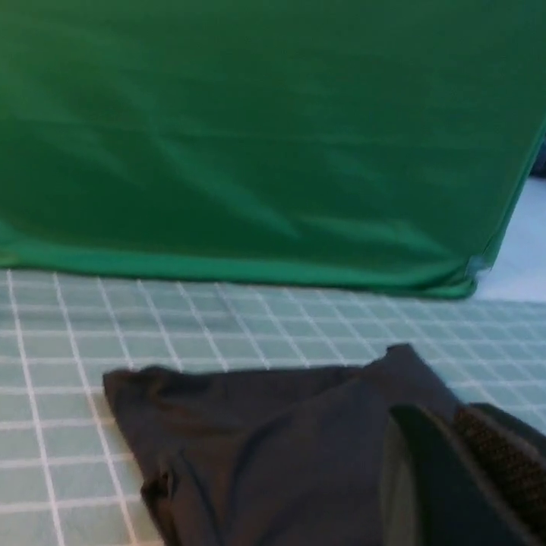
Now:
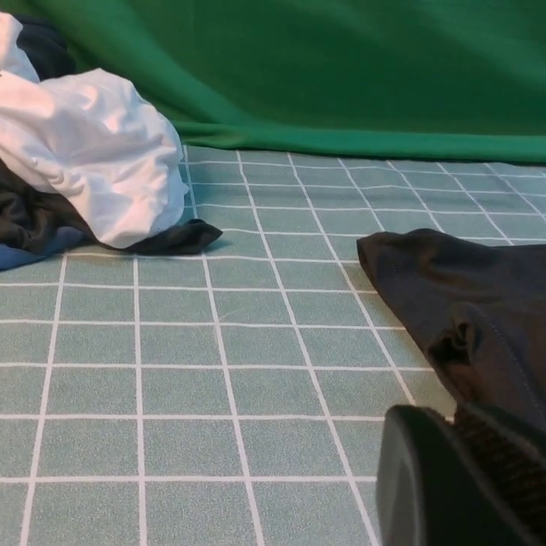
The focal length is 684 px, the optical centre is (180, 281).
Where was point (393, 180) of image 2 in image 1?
[141, 301]
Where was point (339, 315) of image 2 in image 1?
[83, 447]
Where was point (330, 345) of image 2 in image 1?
[72, 479]
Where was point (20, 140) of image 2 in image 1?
out of view
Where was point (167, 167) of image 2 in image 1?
out of view
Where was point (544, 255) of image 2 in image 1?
[246, 381]
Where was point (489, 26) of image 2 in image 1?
[218, 178]
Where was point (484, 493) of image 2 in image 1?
on the gripper
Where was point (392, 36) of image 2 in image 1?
[143, 179]
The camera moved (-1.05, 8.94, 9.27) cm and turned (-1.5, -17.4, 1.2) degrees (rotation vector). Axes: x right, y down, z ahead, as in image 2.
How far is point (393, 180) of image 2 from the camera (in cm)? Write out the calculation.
Same point in image 1: (141, 301)
Lens distortion: small
Corrected for the turn = (141, 301) rotated by (1.5, 17.4, -1.2) degrees = (352, 282)
Shift in y = 282 - 180 = 102 px
Pixels from centre = 282 - 281 = 1 px
Depth = (focal length × move down - pixels from centre × move ahead) / shift = (684 × 8.94 - 1 × 9.27) / 102 = (6114.96 - 9.27) / 102 = 6105.69 / 102 = 59.9 cm
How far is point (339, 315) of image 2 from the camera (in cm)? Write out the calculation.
Same point in image 1: (83, 447)
Lens distortion: small
Corrected for the turn = (83, 447) rotated by (1.5, 17.4, -1.2) degrees = (296, 428)
Shift in y = 428 - 315 = 113 px
Pixels from centre = 428 - 281 = 147 px
Depth = (focal length × move down - pixels from centre × move ahead) / shift = (684 × 8.94 - 147 × 9.27) / 113 = (6114.96 - 1362.69) / 113 = 4752.27 / 113 = 42.1 cm
